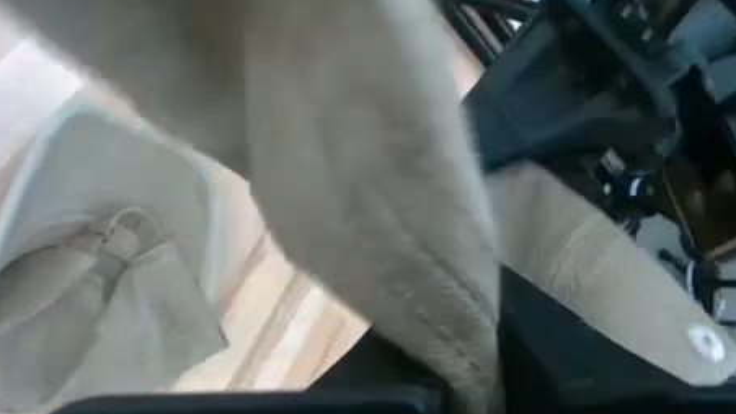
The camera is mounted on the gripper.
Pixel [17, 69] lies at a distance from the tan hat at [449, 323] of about 42.0 cm.
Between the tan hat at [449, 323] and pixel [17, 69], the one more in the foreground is the tan hat at [449, 323].
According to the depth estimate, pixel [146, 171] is 42.6 cm from the camera.
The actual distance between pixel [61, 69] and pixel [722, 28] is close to 42.2 cm.
